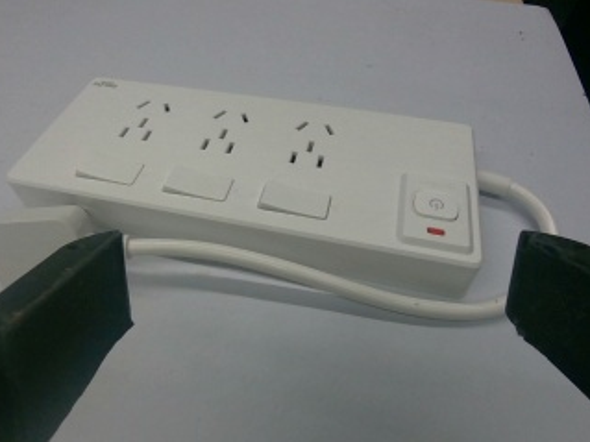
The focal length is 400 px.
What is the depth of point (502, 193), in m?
0.20
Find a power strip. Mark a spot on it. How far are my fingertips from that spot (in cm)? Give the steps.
Where the fingertips would meet: at (310, 250), depth ≈ 11.2 cm
Power strip: at (331, 187), depth ≈ 17.6 cm
Ahead = object depth − fingertip depth = 17.6 − 11.2 = 6.4 cm
Right of the fingertips ≈ 1.5 cm
Down from the fingertips ≈ -2.3 cm
Distance = √(ahead² + right² + down²) = √(6.4² + 1.5² + (-2.3)²) = 7.0 cm
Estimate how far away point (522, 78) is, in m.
0.27
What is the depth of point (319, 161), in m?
0.19
